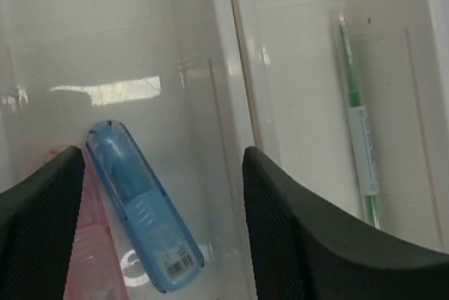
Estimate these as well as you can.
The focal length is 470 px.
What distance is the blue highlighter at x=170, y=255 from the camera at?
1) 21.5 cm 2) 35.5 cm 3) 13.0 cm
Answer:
1
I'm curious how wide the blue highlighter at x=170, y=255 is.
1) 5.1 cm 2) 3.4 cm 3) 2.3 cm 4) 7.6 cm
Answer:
3
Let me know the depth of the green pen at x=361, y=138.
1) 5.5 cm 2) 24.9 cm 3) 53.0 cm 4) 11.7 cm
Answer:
2
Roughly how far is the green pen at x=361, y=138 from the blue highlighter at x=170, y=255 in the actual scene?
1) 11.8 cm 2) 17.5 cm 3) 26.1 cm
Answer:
1
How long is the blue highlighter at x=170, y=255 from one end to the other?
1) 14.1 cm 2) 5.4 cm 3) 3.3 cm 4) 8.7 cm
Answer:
4
